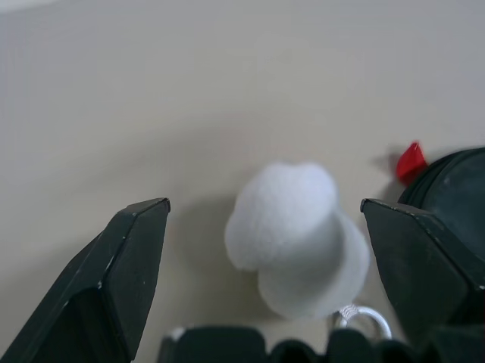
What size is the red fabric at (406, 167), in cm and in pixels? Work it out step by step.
Real size ≈ 1.9 cm
Edge pixels: (397, 177), (422, 152)
Apparent size = sqrt((422 - 397)^2 + (177 - 152)^2) = 35 px
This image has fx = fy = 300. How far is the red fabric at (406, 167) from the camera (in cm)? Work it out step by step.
Depth = focal length * real size / apparent size = 300 * 1.9 / 35 = 16.3 cm
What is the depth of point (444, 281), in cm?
6.3
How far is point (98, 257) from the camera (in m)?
0.064
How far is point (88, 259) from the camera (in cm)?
6.4
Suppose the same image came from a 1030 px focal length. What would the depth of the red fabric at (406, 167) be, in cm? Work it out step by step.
Depth = focal length * real size / apparent size = 1030 * 1.9 / 35 = 55.9 cm
